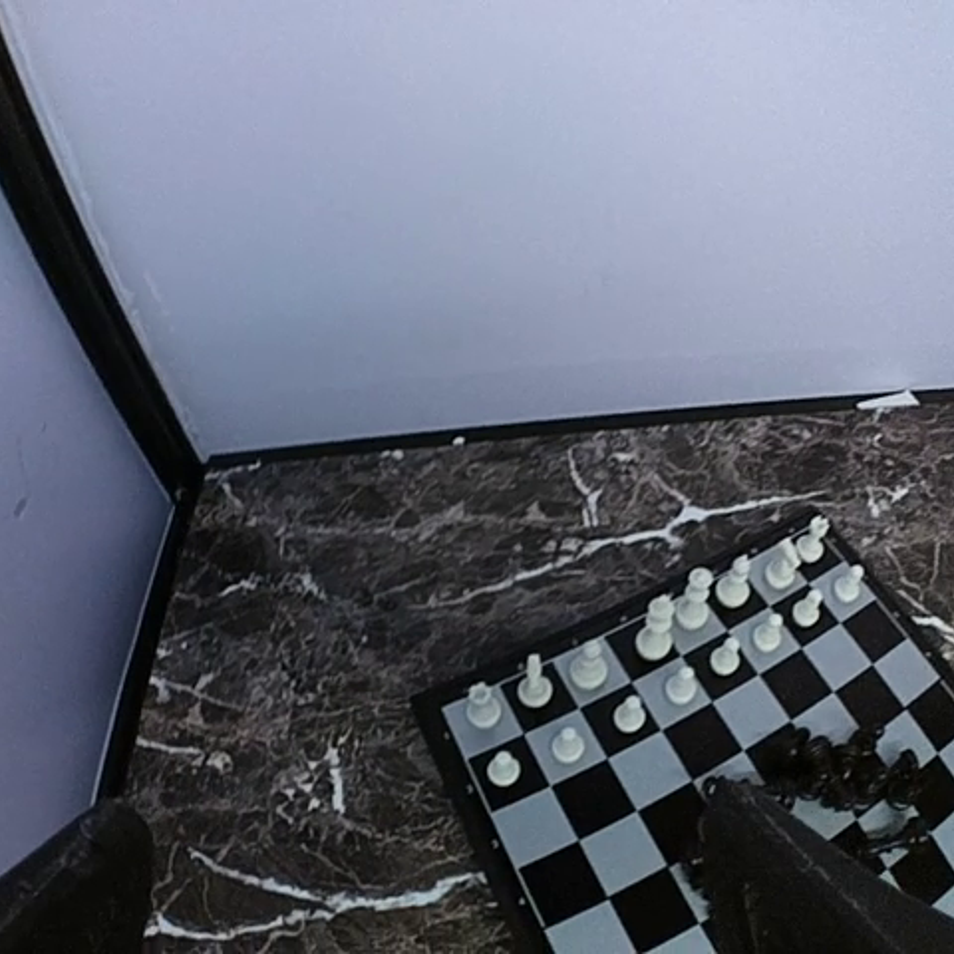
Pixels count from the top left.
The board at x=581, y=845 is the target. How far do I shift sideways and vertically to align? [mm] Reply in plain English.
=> Just 76 mm to the right and 186 mm down.
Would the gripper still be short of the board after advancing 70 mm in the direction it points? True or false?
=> true
